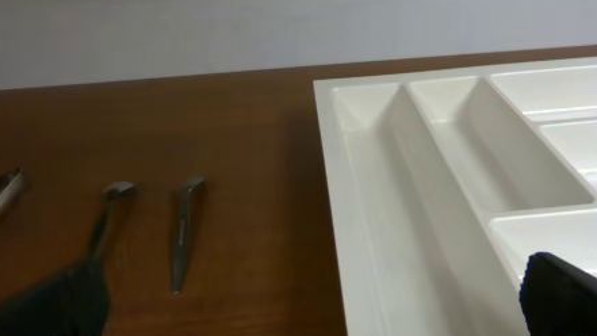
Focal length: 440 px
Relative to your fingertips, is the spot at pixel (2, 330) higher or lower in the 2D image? Lower
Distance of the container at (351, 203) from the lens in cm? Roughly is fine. About 28 cm
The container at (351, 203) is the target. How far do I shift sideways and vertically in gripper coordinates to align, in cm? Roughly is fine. Right 2 cm, down 10 cm
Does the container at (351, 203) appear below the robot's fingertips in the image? No
